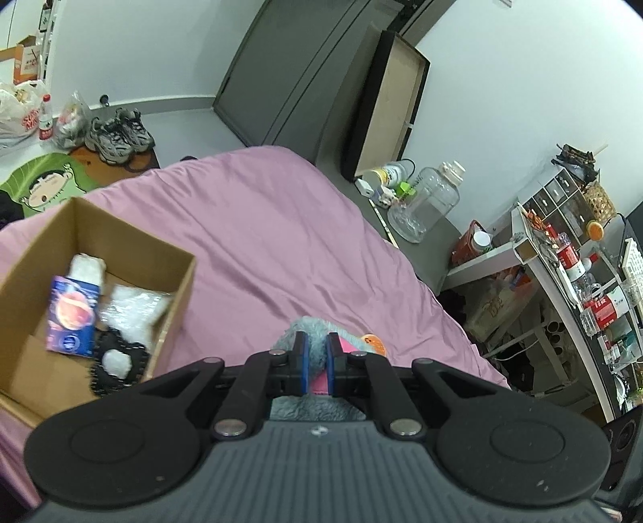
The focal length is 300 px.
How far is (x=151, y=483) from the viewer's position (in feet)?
0.124

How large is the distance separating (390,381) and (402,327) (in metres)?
0.425

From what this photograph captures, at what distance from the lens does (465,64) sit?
73.4 cm

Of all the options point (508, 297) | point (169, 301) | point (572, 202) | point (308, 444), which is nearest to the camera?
point (308, 444)

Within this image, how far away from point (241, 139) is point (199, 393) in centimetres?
154.7

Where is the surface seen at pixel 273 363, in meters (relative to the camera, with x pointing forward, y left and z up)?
(0.100, 0.016, -0.033)

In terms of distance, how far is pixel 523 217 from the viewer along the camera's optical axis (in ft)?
1.863

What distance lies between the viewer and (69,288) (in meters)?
0.215

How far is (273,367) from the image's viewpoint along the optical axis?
0.099 metres

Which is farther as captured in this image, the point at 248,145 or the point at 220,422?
the point at 248,145

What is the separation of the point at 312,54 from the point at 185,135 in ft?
2.231

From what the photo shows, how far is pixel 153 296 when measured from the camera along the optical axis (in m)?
0.264

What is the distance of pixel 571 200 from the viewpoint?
59.6 cm

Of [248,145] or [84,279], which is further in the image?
[248,145]

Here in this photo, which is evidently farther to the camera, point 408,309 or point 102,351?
point 408,309

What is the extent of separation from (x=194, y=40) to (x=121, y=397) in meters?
1.501

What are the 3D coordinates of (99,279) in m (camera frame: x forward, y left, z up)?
(0.252, 0.229, -0.011)

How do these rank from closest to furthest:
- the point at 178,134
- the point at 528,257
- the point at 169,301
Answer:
the point at 169,301, the point at 528,257, the point at 178,134

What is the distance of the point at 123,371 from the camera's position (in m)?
0.222

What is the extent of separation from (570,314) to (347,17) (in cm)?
122.7

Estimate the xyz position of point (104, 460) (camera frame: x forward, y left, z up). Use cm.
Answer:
(3.9, 4.3, -3.9)

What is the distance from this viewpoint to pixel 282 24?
3.352 feet

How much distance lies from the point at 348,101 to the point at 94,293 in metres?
0.651
